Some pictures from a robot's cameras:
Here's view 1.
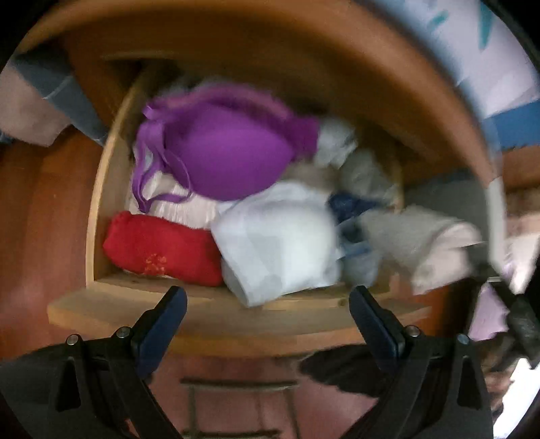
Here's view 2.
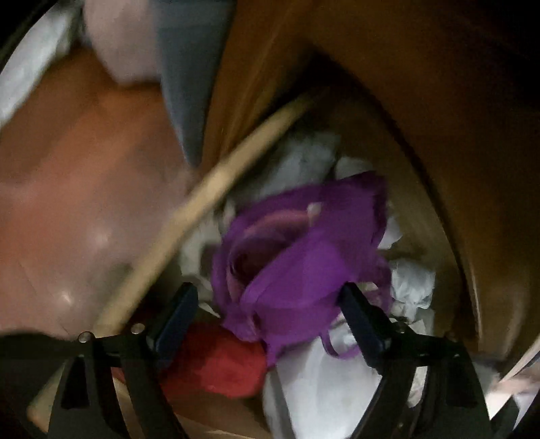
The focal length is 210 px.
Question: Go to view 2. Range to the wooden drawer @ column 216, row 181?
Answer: I'd estimate 89 mm.

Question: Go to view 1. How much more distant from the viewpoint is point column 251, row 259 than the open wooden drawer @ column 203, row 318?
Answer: Close to 35 mm.

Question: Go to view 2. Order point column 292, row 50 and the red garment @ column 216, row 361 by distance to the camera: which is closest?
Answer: I'd say point column 292, row 50.

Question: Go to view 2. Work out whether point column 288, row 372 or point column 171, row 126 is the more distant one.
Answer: Point column 171, row 126 is farther.

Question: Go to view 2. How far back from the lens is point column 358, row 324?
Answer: It's roughly 83 mm from the lens.

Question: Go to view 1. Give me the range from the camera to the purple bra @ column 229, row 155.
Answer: Around 158 mm.

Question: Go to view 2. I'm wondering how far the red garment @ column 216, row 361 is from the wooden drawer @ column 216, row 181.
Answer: Looks like 95 mm.

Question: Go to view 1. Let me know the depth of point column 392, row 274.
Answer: Somewhere near 244 mm.

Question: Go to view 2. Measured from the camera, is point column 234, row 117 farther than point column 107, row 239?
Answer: No.

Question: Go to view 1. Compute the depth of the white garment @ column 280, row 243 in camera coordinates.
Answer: The white garment @ column 280, row 243 sits about 185 mm away.

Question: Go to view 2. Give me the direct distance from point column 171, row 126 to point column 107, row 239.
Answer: Approximately 276 mm.

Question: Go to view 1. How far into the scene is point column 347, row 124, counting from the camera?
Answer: I'd estimate 257 mm.

